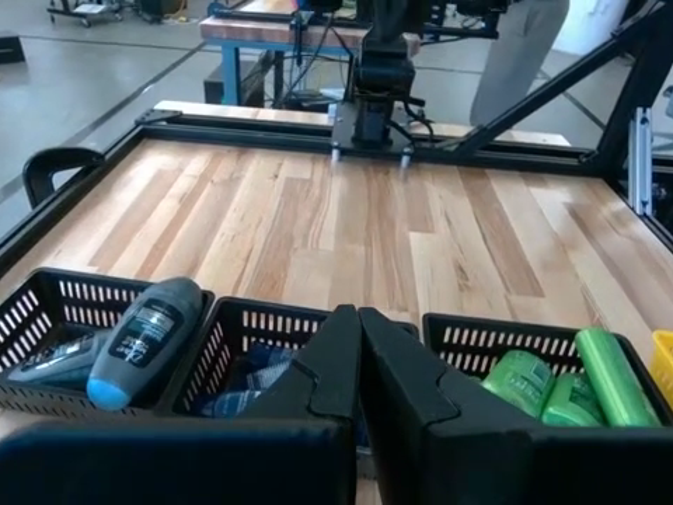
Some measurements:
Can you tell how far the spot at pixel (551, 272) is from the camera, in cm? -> Roughly 52.1 centimetres from the viewpoint.
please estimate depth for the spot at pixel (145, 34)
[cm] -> It's roughly 513.5 centimetres from the lens.
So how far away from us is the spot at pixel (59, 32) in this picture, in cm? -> The spot at pixel (59, 32) sits about 494.0 centimetres away.
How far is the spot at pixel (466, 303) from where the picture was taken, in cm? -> That's 46.4 centimetres.
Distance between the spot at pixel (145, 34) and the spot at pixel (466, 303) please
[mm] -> roughly 5823 millimetres
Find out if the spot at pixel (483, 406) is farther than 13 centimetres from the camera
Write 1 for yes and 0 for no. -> 0
